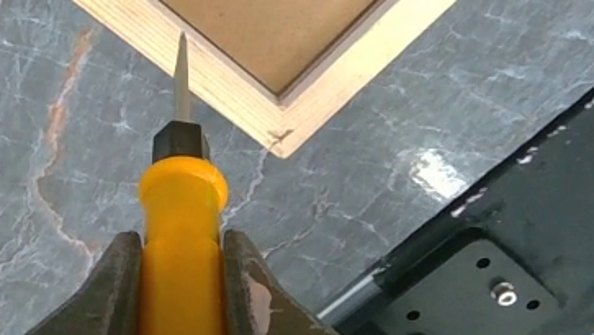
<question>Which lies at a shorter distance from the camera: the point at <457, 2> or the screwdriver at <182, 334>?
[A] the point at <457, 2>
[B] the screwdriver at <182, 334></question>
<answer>[B]</answer>
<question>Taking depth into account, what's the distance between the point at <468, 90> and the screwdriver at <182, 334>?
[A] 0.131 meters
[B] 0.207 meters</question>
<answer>[B]</answer>
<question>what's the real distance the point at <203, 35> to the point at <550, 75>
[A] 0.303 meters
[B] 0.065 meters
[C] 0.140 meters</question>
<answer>[C]</answer>
